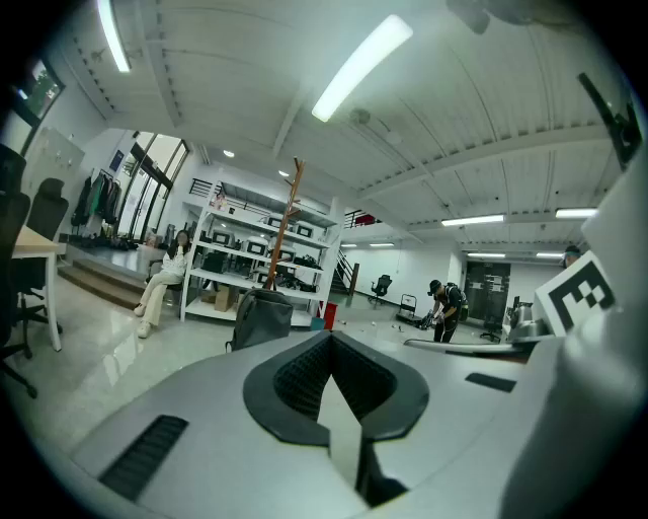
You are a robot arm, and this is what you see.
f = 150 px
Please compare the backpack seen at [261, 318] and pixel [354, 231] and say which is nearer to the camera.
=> The backpack seen at [261, 318], I think.
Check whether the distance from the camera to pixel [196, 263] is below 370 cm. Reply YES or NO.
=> YES
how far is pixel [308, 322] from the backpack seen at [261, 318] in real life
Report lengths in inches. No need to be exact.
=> Estimated: 67 in.
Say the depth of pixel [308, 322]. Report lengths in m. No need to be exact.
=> About 2.24 m from the camera.
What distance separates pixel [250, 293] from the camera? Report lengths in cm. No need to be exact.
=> Roughly 68 cm.
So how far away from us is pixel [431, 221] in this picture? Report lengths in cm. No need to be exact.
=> About 345 cm from the camera.
